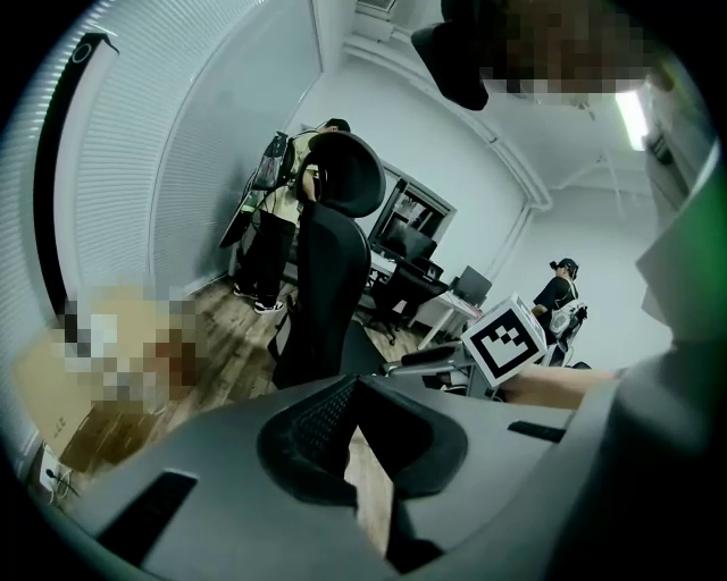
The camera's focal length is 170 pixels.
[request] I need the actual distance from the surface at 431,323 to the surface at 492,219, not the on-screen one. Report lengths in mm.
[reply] 1901 millimetres
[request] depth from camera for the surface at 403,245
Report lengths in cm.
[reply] 190.8 centimetres
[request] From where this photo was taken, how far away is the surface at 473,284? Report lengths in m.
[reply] 2.246 metres
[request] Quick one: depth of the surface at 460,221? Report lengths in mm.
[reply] 2071 millimetres
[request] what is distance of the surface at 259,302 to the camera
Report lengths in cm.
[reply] 133.9 centimetres
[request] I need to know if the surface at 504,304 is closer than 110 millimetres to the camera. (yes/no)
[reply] No
